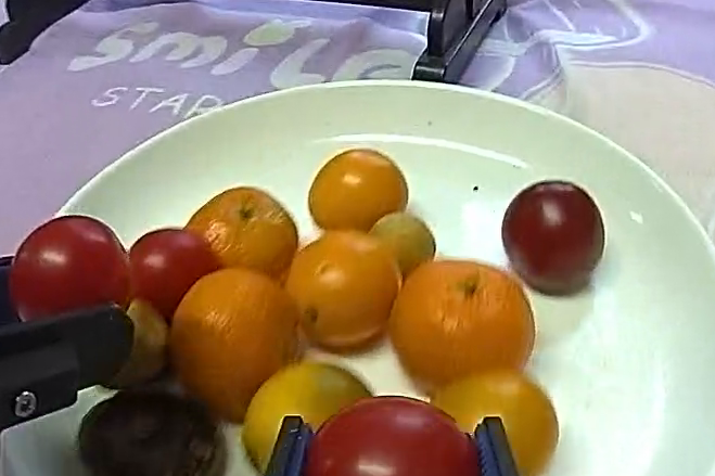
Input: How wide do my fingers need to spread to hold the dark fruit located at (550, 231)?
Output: About 3.7 cm.
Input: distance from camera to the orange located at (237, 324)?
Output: About 18.9 cm.
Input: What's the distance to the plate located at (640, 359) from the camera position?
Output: About 22.0 cm.
